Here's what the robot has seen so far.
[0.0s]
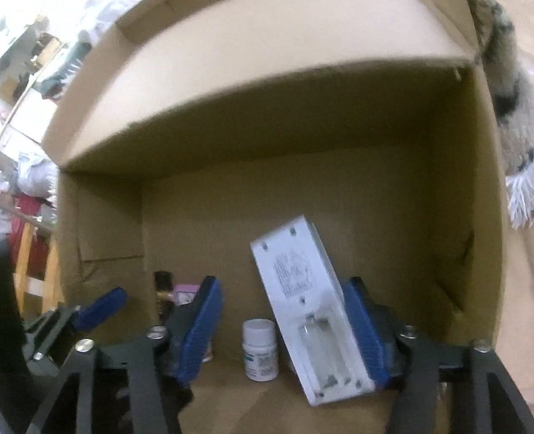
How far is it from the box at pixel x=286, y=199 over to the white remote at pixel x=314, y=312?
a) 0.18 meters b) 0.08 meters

b

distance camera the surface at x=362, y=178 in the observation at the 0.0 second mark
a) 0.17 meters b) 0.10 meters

a

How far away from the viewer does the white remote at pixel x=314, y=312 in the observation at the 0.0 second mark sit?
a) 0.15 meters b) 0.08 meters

a

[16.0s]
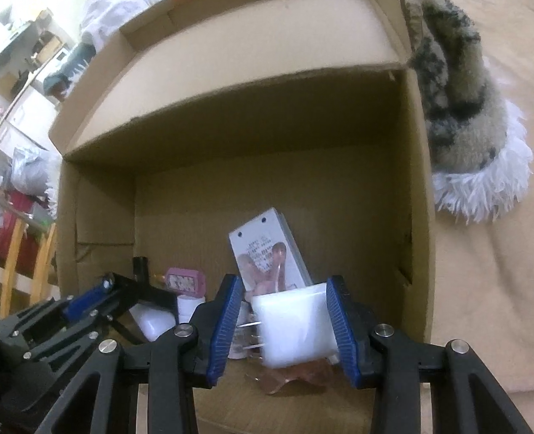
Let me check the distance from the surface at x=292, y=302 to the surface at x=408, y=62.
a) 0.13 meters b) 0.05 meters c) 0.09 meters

a

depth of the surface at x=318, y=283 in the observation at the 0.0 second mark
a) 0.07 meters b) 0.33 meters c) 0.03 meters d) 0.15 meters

d

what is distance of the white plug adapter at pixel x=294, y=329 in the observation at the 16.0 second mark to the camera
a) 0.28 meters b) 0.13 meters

b

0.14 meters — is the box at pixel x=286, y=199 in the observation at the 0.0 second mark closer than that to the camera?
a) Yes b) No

b

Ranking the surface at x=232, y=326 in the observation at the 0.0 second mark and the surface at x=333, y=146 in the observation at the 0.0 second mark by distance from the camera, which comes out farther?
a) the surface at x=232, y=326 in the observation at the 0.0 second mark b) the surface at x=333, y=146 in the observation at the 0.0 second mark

a

